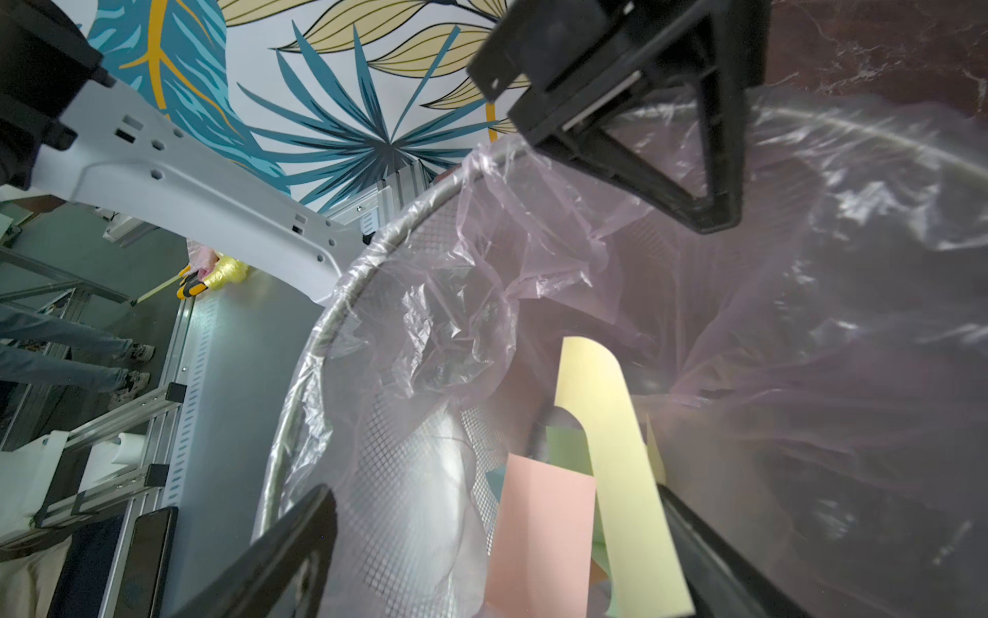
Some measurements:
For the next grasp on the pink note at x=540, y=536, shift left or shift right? right
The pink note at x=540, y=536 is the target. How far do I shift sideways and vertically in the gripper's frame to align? right by 2.8 centimeters; down by 10.0 centimeters
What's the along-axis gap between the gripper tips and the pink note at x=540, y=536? 5.2 centimeters
